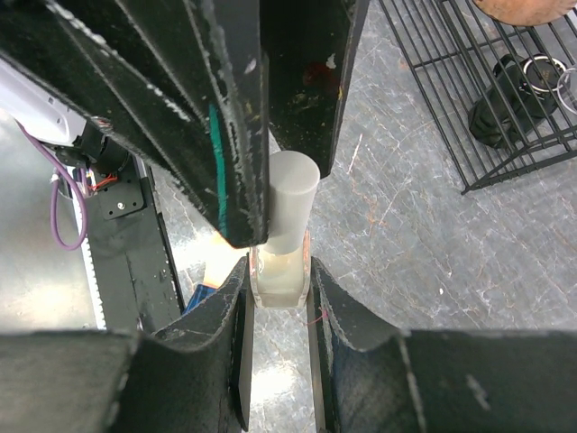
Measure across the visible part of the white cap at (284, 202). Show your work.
Actual size: about 1.2 cm
Opposite edges: (269, 201), (311, 204)
Apparent size = sqrt((311 - 269)^2 + (204 - 201)^2) = 42 px
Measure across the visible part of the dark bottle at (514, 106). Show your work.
Actual size: about 12.5 cm
Opposite edges: (492, 146), (544, 55)
Apparent size = sqrt((544 - 492)^2 + (146 - 55)^2) = 105 px
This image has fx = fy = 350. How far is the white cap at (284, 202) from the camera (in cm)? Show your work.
Distance from the camera = focal length * actual size / apparent size = 350 * 1.2 / 42 = 10.0 cm
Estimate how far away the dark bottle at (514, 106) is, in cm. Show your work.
Distance from the camera = focal length * actual size / apparent size = 350 * 12.5 / 105 = 41.7 cm
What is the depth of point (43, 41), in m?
0.075
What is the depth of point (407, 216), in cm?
51.0
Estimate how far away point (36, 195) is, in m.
0.581
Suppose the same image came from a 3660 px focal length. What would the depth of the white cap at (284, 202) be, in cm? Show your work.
Distance from the camera = focal length * actual size / apparent size = 3660 * 1.2 / 42 = 104.6 cm
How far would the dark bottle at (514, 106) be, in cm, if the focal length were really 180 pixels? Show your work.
Distance from the camera = focal length * actual size / apparent size = 180 * 12.5 / 105 = 21.4 cm
